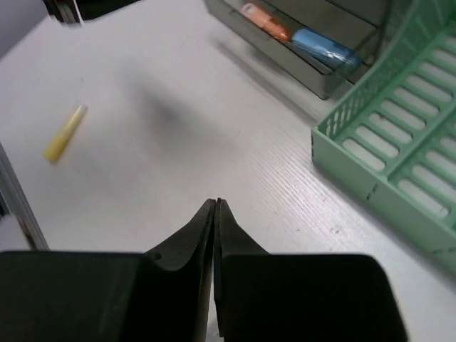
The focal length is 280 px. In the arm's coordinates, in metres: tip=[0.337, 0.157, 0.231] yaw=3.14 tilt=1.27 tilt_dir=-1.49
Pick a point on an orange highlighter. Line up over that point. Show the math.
Orange highlighter: pixel (251, 11)
Going straight down, the gripper lands at: (269, 250)
Error right in the image ≈ 0.002 m
Error up in the image ≈ 0.303 m
Image right, in the arm's axes = (cos(yaw), sin(yaw)) = (cos(3.14), sin(3.14)) = (-1.000, 0.002)
Image up, in the arm's axes = (-sin(yaw), cos(yaw)) = (-0.002, -1.000)
Move = error right × image right + error up × image up = 0.002 × (-1.000, 0.002) + 0.303 × (-0.002, -1.000) = (-0.003, -0.303) m
New position = tip + move = (0.337, 0.157) + (-0.003, -0.303) = (0.334, -0.146) m
Distance to move = √((-0.003)² + (-0.303)²) = 0.303 m
Lined up to begin with (within 0.02 m)? 0.303 ≥ 0.02, so no
